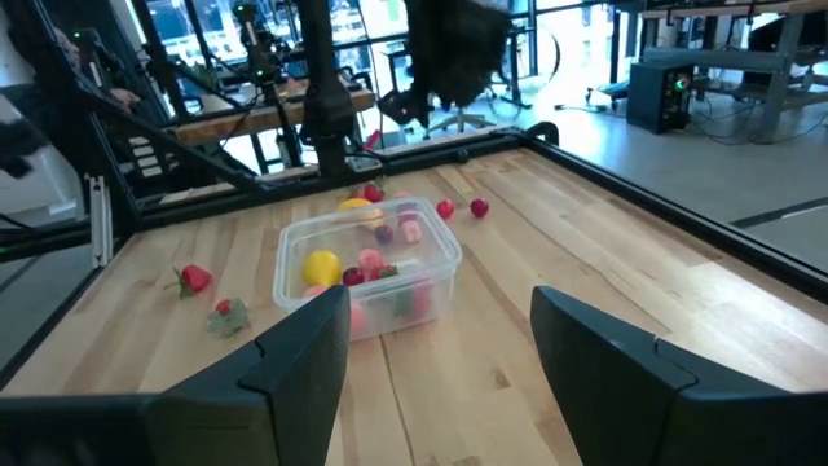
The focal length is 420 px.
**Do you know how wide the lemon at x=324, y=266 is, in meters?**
Best guess: 0.039 meters.

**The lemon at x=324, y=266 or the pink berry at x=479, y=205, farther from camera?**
Looks like the pink berry.

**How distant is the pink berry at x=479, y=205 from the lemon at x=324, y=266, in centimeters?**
That's roughly 23.9 centimeters.

